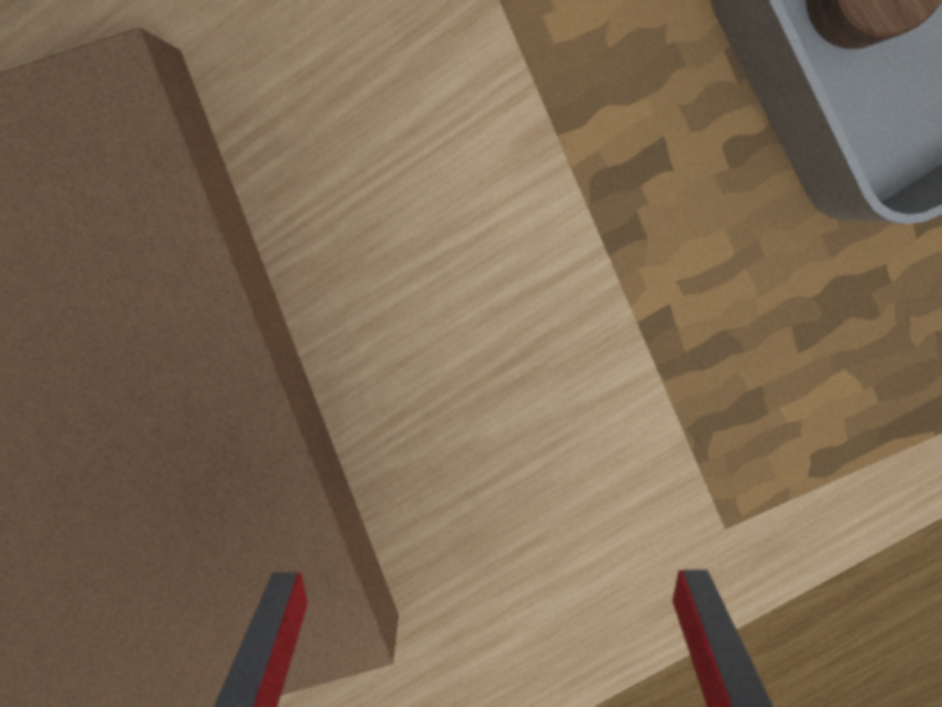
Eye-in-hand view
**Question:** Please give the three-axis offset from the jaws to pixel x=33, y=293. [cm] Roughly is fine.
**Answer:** 16 cm to the left; 2 cm up; 11 cm forward.

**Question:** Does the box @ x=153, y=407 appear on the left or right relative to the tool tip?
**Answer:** Left.

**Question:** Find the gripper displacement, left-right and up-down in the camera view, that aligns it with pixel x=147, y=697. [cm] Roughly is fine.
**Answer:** 14 cm to the left; 15 cm down.

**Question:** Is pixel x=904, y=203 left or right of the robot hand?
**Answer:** Right.

